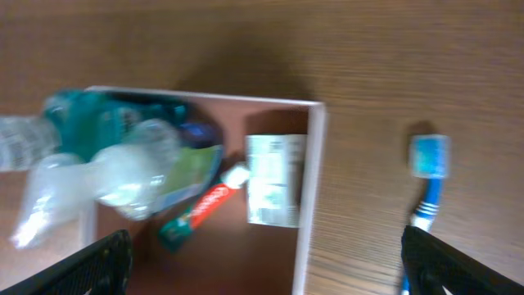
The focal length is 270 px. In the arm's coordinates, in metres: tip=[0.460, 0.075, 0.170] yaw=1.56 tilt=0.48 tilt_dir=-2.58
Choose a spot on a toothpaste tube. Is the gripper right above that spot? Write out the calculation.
Toothpaste tube: pixel (177, 229)
Spot straight below the gripper: (305, 180)
Offset right in the image ≈ -0.141 m
Offset up in the image ≈ -0.064 m
Image right, in the arm's axes = (cos(yaw), sin(yaw)) = (cos(1.56), sin(1.56)) = (0.011, 1.000)
Image up, in the arm's axes = (-sin(yaw), cos(yaw)) = (-1.000, 0.011)
Move = offset right × image right + offset up × image up = -0.141 × (0.011, 1.000) + (-0.064) × (-1.000, 0.011) = (0.062, -0.142) m
Goal = tip + move = (0.460, 0.075) + (0.062, -0.142) = (0.522, -0.067) m
Distance to move = √(0.062² + (-0.142)²) = 0.155 m
Lined up (within 0.02 m)? 0.155 ≥ 0.02, so no
